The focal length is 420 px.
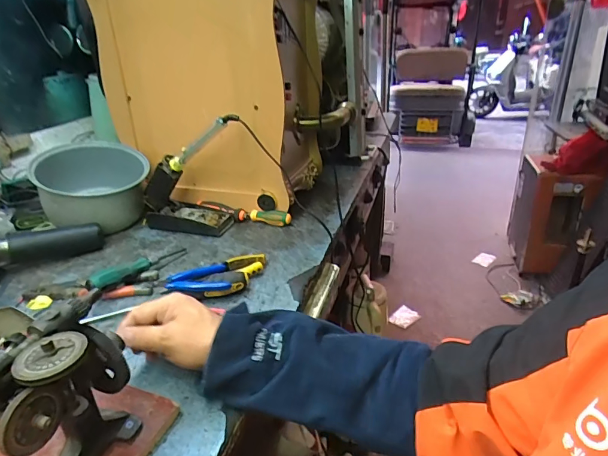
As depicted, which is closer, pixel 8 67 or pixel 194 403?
pixel 194 403

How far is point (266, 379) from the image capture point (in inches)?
16.85

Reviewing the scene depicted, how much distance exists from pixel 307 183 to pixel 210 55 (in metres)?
0.357

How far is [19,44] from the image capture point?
100.3cm

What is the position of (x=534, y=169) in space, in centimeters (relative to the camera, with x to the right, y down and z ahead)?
(116.3, -29.8, 211.6)

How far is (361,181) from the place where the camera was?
3.530ft

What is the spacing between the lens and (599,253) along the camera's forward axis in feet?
5.066

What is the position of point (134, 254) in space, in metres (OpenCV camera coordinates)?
(-0.310, 0.049, 0.767)

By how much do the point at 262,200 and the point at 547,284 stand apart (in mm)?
1702

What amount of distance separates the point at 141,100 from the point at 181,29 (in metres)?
0.183

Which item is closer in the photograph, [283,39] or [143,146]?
[283,39]

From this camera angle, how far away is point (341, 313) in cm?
159.0

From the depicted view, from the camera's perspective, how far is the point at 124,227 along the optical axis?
848 mm

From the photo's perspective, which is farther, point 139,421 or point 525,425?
point 139,421

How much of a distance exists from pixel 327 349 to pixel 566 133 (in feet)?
7.174

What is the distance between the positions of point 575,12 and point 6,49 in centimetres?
258.7

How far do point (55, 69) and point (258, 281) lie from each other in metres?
1.041

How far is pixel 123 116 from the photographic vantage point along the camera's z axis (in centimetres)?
89.6

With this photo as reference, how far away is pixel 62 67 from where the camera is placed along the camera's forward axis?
1234mm

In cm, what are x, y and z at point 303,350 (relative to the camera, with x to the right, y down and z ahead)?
(0.0, 12.8, 43.4)

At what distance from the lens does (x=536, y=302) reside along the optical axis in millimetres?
1859

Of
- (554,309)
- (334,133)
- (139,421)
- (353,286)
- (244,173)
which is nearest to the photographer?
(554,309)

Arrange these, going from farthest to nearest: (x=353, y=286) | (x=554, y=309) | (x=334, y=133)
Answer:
(x=353, y=286)
(x=334, y=133)
(x=554, y=309)
